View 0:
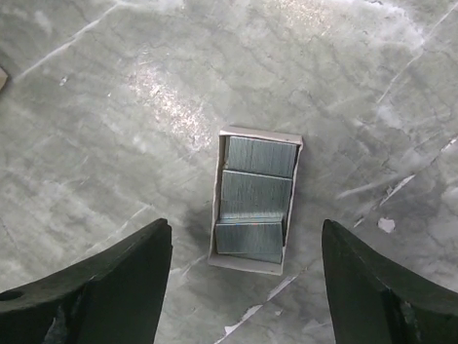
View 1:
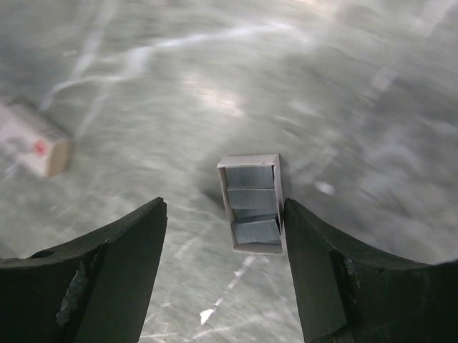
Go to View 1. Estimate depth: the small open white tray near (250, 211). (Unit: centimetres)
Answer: about 16.1 cm
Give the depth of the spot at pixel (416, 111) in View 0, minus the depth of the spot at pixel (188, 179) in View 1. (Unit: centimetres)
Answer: -3.5 cm
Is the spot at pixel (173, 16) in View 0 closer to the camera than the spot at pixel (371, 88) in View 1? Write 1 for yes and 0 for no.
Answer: 0
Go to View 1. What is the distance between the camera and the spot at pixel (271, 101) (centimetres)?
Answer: about 13.8 cm
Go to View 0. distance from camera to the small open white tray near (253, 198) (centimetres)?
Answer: about 15.5 cm
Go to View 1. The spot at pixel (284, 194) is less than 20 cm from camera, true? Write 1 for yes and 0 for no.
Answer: 1
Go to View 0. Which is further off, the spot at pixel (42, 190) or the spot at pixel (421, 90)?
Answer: the spot at pixel (42, 190)
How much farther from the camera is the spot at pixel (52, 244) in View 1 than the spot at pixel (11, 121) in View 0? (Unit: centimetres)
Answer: 7.4 cm
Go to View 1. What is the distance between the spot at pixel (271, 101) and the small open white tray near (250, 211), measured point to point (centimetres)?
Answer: about 6.3 cm
